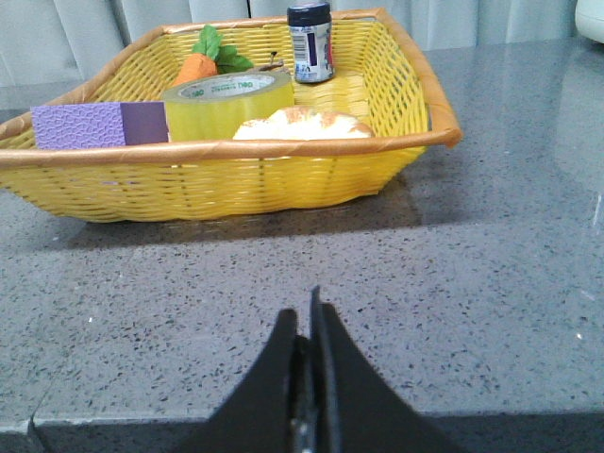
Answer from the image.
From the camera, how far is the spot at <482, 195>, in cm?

30.5 cm or so.

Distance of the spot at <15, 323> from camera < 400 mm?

yes

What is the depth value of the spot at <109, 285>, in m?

Looks like 0.260 m.

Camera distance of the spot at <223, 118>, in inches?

It's roughly 13.6 in from the lens.

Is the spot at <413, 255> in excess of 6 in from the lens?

yes

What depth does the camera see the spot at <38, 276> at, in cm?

27.5 cm or so.

